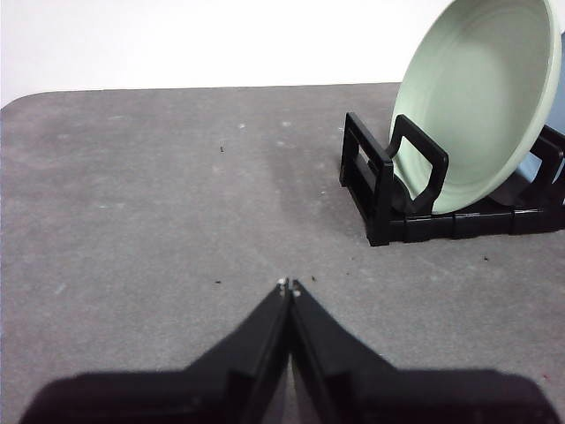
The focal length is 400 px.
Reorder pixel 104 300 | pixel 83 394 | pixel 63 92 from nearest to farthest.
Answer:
1. pixel 83 394
2. pixel 104 300
3. pixel 63 92

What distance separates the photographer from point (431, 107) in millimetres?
414

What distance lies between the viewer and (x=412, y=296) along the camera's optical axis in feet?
1.003

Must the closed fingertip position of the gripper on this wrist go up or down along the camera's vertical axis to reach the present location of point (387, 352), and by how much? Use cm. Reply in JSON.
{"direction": "down", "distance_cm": 6.5}

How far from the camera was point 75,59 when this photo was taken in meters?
0.704

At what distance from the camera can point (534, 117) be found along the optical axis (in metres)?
0.272

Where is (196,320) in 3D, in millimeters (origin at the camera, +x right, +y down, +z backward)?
(-65, 76, -283)

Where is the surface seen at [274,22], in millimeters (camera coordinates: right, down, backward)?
(-25, -334, -707)

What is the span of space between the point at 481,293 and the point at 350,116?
0.205 m

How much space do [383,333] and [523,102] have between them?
20.3cm

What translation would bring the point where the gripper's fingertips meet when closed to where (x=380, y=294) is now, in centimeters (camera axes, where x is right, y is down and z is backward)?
(7.0, 3.6, -17.5)

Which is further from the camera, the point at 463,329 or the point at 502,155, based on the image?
the point at 502,155

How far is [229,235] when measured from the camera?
368mm

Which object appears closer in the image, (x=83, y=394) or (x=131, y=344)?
(x=83, y=394)

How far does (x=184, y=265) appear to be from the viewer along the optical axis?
0.332 metres

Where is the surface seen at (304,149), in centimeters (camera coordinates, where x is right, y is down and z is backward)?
(2.0, -8.3, -53.1)

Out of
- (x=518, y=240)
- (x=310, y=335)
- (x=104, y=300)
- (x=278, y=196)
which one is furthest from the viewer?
(x=278, y=196)

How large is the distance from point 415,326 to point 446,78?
25.2cm

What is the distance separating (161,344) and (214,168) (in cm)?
25.9

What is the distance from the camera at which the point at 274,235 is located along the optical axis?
14.55 inches

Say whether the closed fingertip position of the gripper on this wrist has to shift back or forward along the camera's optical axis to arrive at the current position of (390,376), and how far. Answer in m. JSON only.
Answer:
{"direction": "back", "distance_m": 0.077}

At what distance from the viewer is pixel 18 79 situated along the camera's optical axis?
70.7 cm

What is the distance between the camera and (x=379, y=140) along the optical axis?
1.806ft

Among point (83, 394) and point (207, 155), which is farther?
point (207, 155)

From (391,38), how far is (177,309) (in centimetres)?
65.1

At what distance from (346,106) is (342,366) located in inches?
24.69

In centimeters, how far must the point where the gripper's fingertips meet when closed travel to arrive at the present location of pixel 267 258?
21.0
